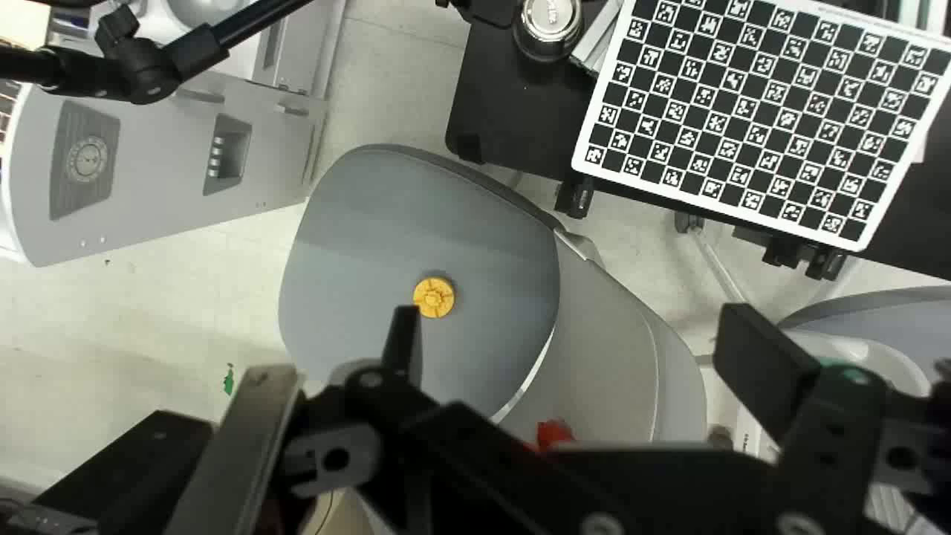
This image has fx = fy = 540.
The yellow disc is roughly 78mm across.
Of the checkered board and the yellow disc, the one with the larger depth is the yellow disc.
